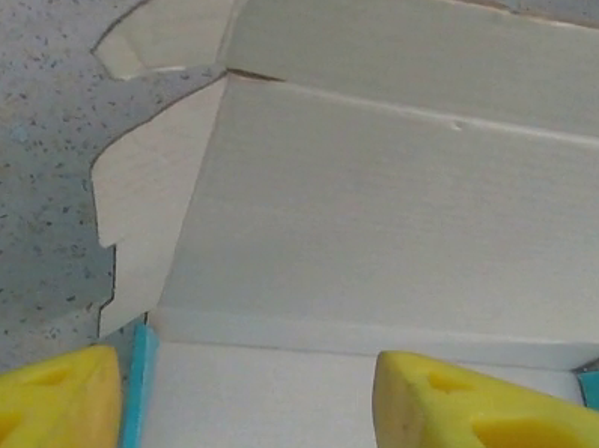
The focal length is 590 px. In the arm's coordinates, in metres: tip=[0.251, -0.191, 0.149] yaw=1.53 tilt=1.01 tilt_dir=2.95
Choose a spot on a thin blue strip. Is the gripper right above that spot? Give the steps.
Thin blue strip: pixel (145, 339)
Going straight down, the gripper lands at: (155, 443)
Gap right in the image ≈ -0.008 m
Gap up in the image ≈ 0.033 m
Image right, in the arm's axes = (cos(yaw), sin(yaw)) = (cos(1.53), sin(1.53)) = (0.041, 0.999)
Image up, in the arm's axes = (-sin(yaw), cos(yaw)) = (-0.999, 0.041)
Move = gap right · image right + gap up · image up = -0.008 · (0.041, 0.999) + 0.033 · (-0.999, 0.041) = (-0.033, -0.007) m
Target = tip + move = (0.251, -0.191) + (-0.033, -0.007) = (0.218, -0.198) m
Distance to move = √((-0.033)² + (-0.007)²) = 0.034 m
Lined up (within 0.02 m)? 0.034 ≥ 0.02, so no
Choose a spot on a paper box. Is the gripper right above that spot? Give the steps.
Paper box: pixel (450, 178)
Going straight down, the gripper lands at: (155, 443)
Gap right in the image ≈ 0.044 m
Gap up in the image ≈ 0.044 m
Image right, in the arm's axes = (cos(yaw), sin(yaw)) = (cos(1.53), sin(1.53)) = (0.041, 0.999)
Image up, in the arm's axes = (-sin(yaw), cos(yaw)) = (-0.999, 0.041)
Move = gap right · image right + gap up · image up = 0.044 · (0.041, 0.999) + 0.044 · (-0.999, 0.041) = (-0.042, 0.046) m
Target = tip + move = (0.251, -0.191) + (-0.042, 0.046) = (0.209, -0.145) m
Distance to move = √((-0.042)² + 0.046²) = 0.062 m
Lined up (within 0.02 m)? 0.062 ≥ 0.02, so no
